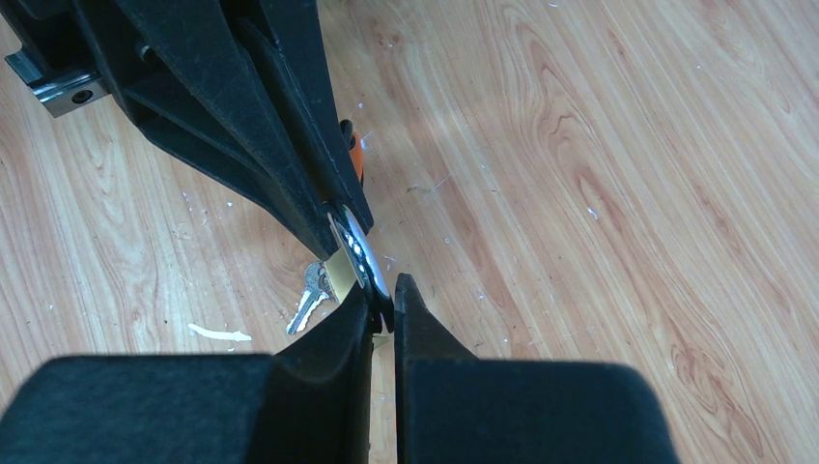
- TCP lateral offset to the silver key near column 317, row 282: 4.4cm left
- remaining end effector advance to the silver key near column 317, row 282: 4.8cm
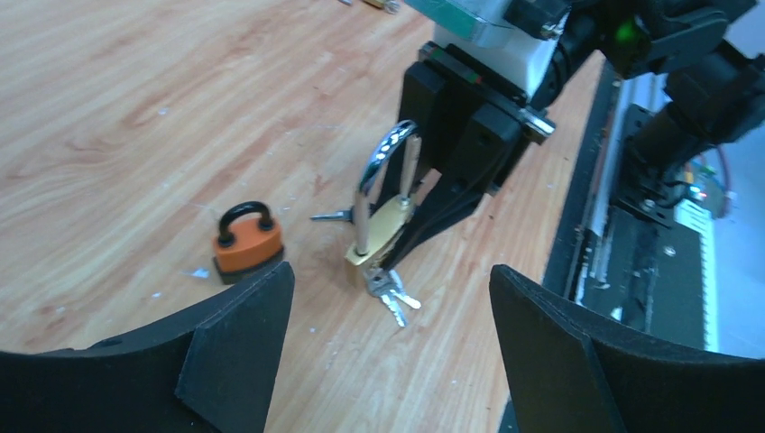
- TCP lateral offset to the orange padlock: 8.7cm left
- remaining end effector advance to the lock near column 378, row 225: 6.2cm
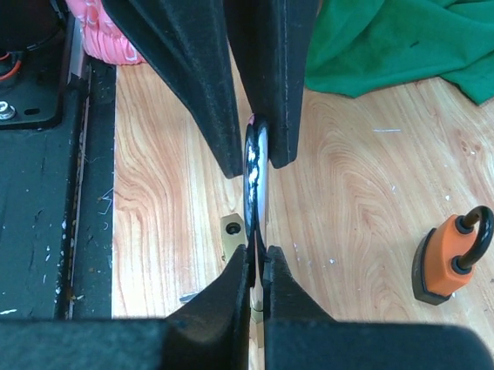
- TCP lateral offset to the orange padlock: 10.5cm right
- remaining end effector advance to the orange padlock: 3.7cm
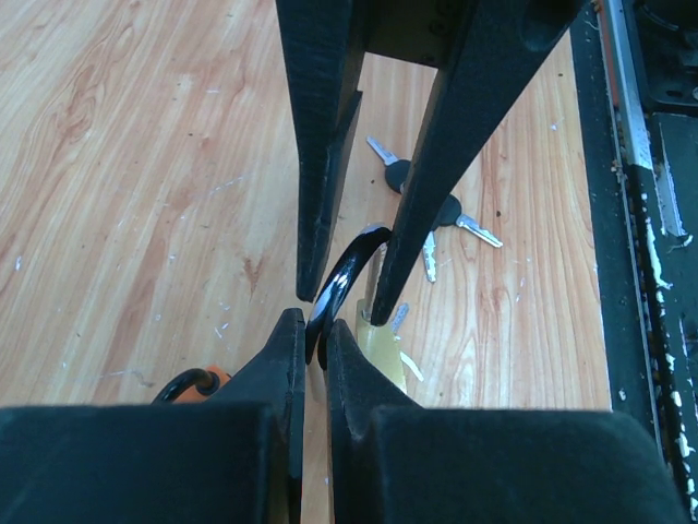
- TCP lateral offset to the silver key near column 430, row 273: 6.1cm right
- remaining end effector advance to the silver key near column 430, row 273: 9.5cm
